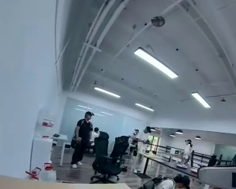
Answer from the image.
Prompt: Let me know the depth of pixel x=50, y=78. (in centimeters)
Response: 190.8 cm

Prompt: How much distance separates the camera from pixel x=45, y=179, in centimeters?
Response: 110.4 cm

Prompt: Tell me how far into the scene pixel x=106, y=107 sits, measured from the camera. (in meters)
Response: 5.304 m

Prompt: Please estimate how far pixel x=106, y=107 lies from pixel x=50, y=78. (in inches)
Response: 140.4 in

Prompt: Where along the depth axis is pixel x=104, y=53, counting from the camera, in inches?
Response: 157.5 in

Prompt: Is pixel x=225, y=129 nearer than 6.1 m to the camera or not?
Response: yes

